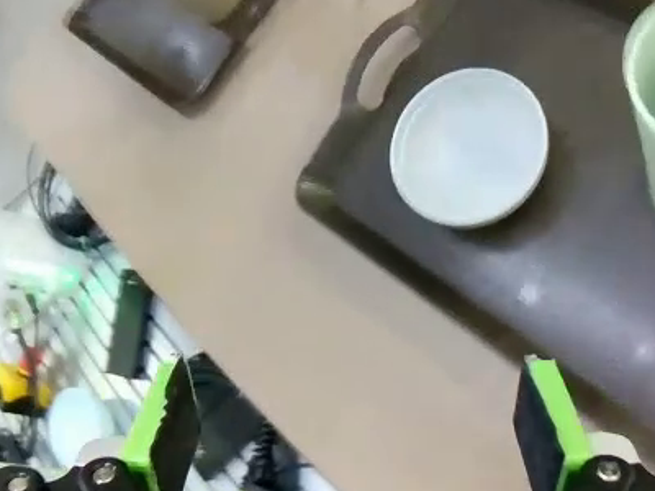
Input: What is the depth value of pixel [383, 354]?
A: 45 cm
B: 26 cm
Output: A
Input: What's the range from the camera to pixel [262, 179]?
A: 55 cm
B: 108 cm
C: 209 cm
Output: A
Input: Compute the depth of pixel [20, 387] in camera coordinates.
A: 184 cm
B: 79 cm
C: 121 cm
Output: B
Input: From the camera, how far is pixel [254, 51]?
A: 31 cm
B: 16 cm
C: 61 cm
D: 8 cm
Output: C
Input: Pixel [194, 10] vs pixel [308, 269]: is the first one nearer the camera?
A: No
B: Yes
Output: A
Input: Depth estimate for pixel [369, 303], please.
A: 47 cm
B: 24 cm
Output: A
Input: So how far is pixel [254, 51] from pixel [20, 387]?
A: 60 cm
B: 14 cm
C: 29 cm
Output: A
